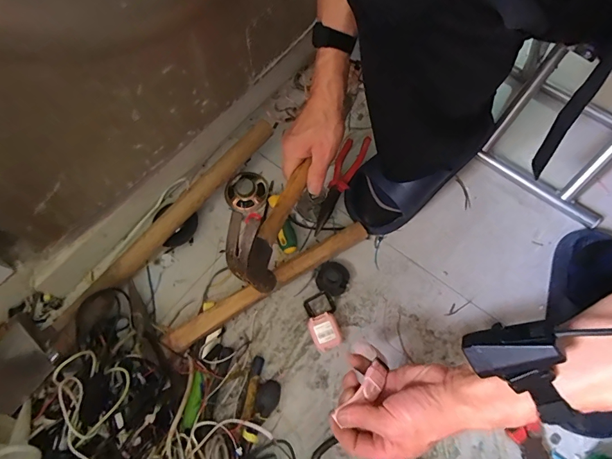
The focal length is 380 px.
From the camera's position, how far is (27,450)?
0.446m

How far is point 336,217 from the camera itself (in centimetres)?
60.8

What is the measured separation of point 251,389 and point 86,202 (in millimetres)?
326

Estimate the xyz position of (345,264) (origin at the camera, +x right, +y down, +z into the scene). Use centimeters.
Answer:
(6.0, 5.4, 58.8)

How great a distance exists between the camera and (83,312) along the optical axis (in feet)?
1.632

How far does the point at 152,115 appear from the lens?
454 millimetres

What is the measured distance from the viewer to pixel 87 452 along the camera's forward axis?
17.10 inches

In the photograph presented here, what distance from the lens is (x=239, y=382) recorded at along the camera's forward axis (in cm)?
52.8

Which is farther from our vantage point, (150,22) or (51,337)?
(51,337)

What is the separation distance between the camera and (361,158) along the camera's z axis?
616mm

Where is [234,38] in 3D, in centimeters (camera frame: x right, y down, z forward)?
(-9.2, -24.4, 47.2)

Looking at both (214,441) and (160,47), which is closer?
(160,47)

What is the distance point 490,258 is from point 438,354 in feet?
0.565

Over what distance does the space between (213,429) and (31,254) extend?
1.173 ft

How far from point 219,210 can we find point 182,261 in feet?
0.336

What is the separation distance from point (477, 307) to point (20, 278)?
2.166 feet

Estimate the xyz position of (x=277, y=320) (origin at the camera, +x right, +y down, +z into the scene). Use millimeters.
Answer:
(-43, 133, 558)

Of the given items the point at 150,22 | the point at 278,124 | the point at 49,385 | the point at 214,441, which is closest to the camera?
the point at 150,22

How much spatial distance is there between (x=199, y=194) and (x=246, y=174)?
95 mm

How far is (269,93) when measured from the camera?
69.0 cm

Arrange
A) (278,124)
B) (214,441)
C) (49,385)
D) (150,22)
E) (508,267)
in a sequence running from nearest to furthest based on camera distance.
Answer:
(150,22), (214,441), (49,385), (508,267), (278,124)

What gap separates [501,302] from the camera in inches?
22.19
